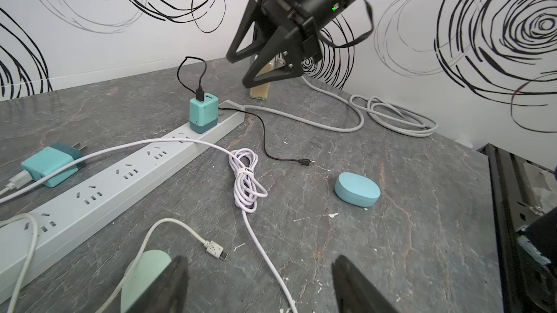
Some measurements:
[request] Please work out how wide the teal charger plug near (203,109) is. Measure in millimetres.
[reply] My estimate is 41mm.
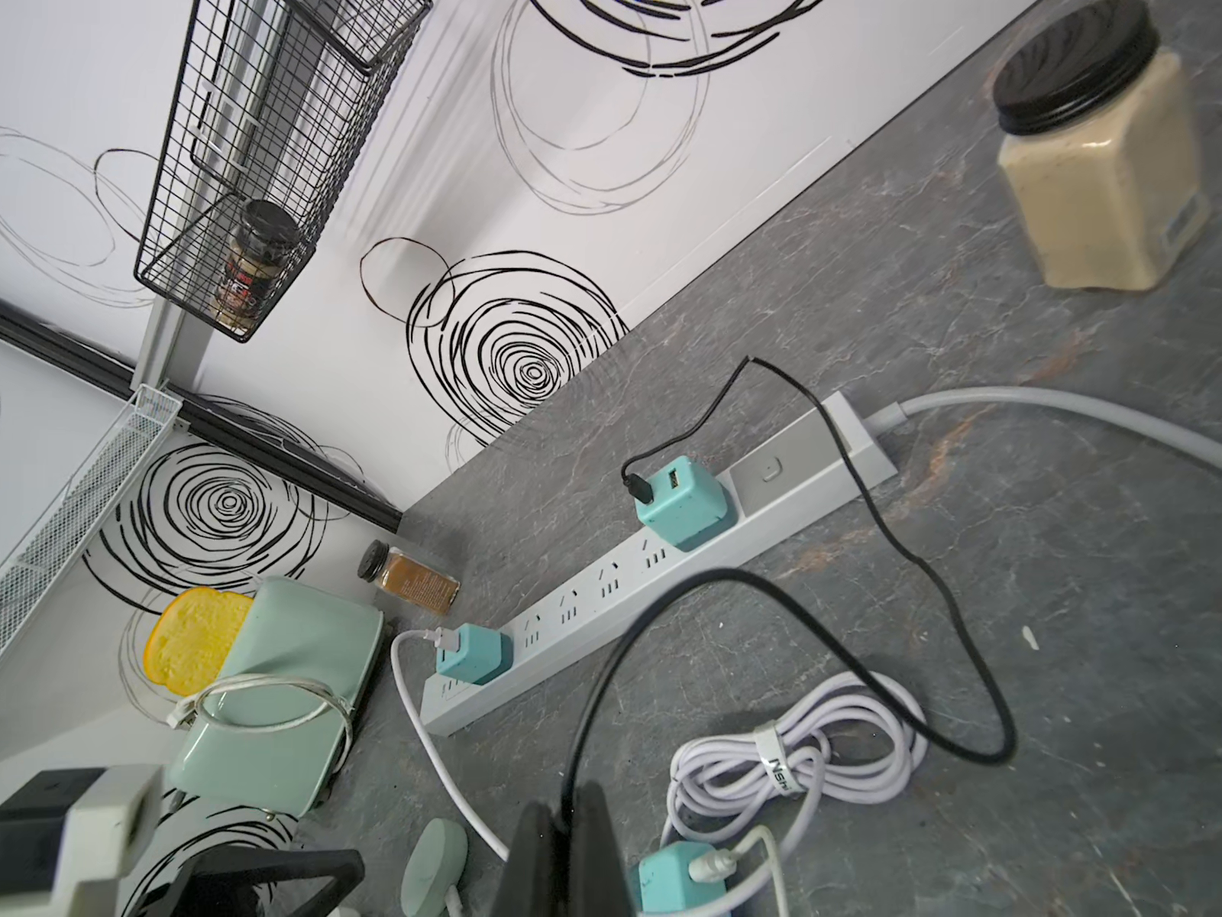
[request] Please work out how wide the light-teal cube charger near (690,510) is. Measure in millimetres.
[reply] My estimate is 52mm.
